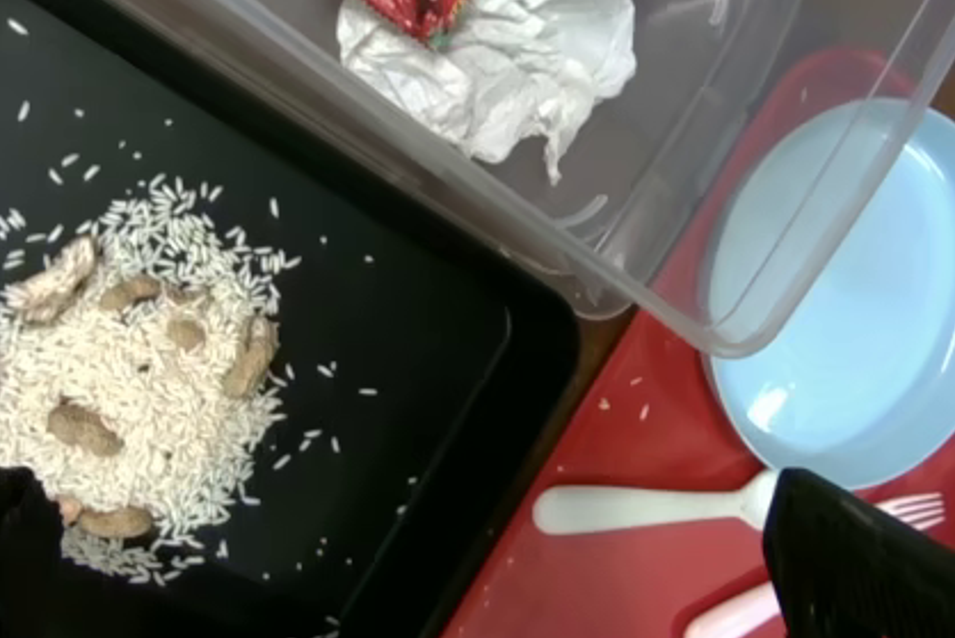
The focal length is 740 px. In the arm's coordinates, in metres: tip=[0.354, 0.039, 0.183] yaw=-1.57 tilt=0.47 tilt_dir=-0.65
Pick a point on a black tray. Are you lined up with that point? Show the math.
Black tray: pixel (435, 323)
Going straight down, the gripper lands at: (259, 291)
Error right in the picture ≈ 0.071 m
Error up in the picture ≈ -0.015 m
Picture right, in the arm's axes = (cos(yaw), sin(yaw)) = (cos(-1.57), sin(-1.57)) = (0.001, -1.000)
Picture up, in the arm's axes = (-sin(yaw), cos(yaw)) = (1.000, 0.001)
Move = error right * picture right + error up * picture up = 0.071 * (0.001, -1.000) + (-0.015) * (1.000, 0.001) = (-0.015, -0.071) m
Target = tip + move = (0.354, 0.039) + (-0.015, -0.071) = (0.339, -0.032) m
Length of the move = sqrt((-0.015)^2 + (-0.071)^2) = 0.073 m
Lined up (within 0.02 m)? 0.073 >= 0.02, so no
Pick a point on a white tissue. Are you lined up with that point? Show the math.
White tissue: pixel (535, 58)
Going straight down, the gripper lands at: (259, 291)
Error right in the picture ≈ 0.103 m
Error up in the picture ≈ 0.089 m
Picture right, in the arm's axes = (cos(yaw), sin(yaw)) = (cos(-1.57), sin(-1.57)) = (0.001, -1.000)
Picture up, in the arm's axes = (-sin(yaw), cos(yaw)) = (1.000, 0.001)
Move = error right * picture right + error up * picture up = 0.103 * (0.001, -1.000) + 0.089 * (1.000, 0.001) = (0.089, -0.103) m
Target = tip + move = (0.354, 0.039) + (0.089, -0.103) = (0.443, -0.064) m
Length of the move = sqrt(0.089^2 + (-0.103)^2) = 0.136 m
Lined up (within 0.02 m)? 0.136 >= 0.02, so no
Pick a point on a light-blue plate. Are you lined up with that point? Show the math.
Light-blue plate: pixel (851, 399)
Going straight down, the gripper lands at: (259, 291)
Error right in the picture ≈ 0.292 m
Error up in the picture ≈ -0.064 m
Picture right, in the arm's axes = (cos(yaw), sin(yaw)) = (cos(-1.57), sin(-1.57)) = (0.001, -1.000)
Picture up, in the arm's axes = (-sin(yaw), cos(yaw)) = (1.000, 0.001)
Move = error right * picture right + error up * picture up = 0.292 * (0.001, -1.000) + (-0.064) * (1.000, 0.001) = (-0.064, -0.292) m
Target = tip + move = (0.354, 0.039) + (-0.064, -0.292) = (0.290, -0.253) m
Length of the move = sqrt((-0.064)^2 + (-0.292)^2) = 0.299 m
Lined up (within 0.02 m)? 0.299 >= 0.02, so no
